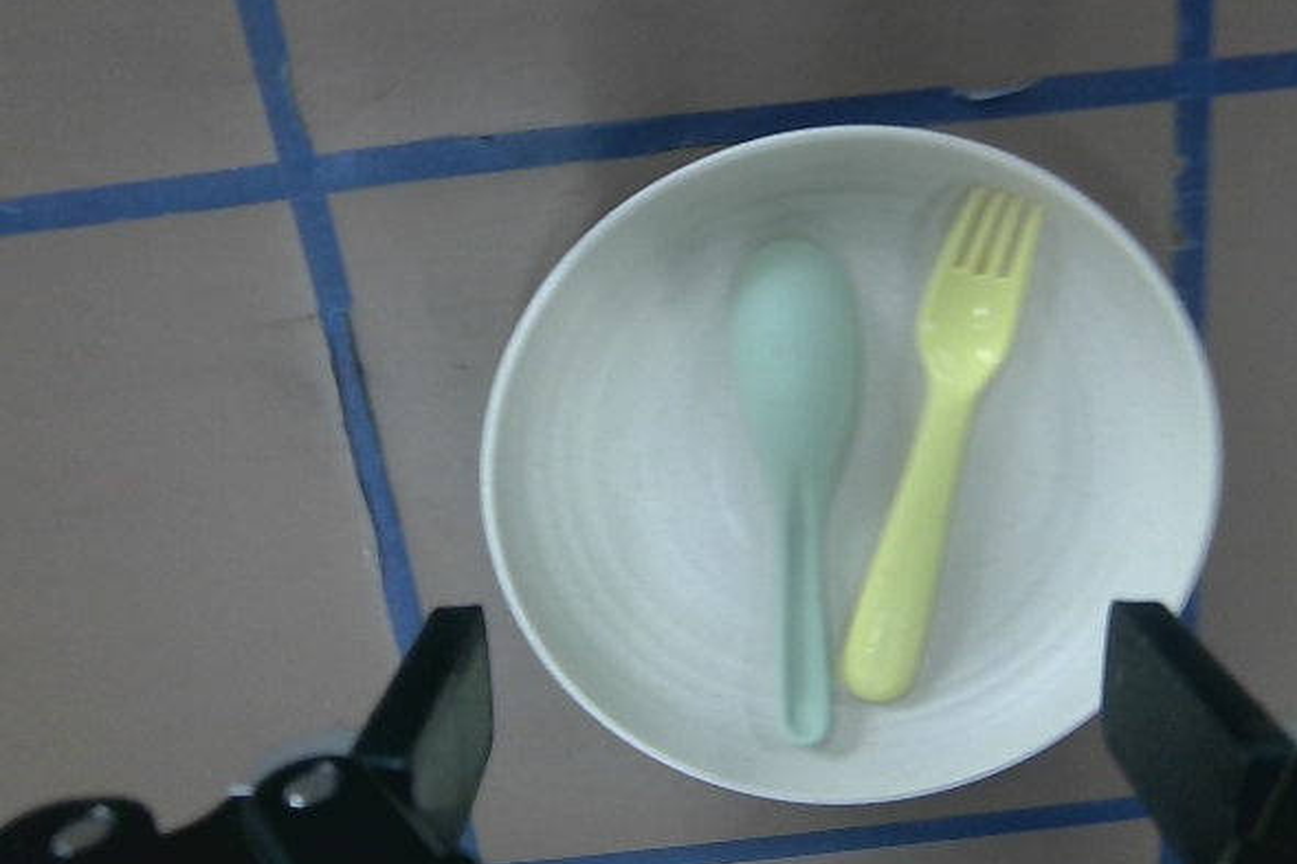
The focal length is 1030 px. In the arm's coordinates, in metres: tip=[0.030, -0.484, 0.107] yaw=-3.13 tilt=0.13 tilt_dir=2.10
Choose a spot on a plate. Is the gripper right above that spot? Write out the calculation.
Plate: at (627, 508)
Going straight down, the gripper lands at: (741, 359)
Offset right in the picture ≈ -0.035 m
Offset up in the picture ≈ -0.047 m
Picture right, in the arm's axes = (cos(yaw), sin(yaw)) = (cos(-3.13), sin(-3.13)) = (-1.000, -0.012)
Picture up, in the arm's axes = (-sin(yaw), cos(yaw)) = (0.012, -1.000)
Move = offset right × picture right + offset up × picture up = -0.035 × (-1.000, -0.012) + (-0.047) × (0.012, -1.000) = (0.034, 0.047) m
New position = tip + move = (0.030, -0.484) + (0.034, 0.047) = (0.064, -0.437) m
Distance to move = √(0.034² + 0.047²) = 0.058 m
Lined up (within 0.02 m)? 0.058 ≥ 0.02, so no
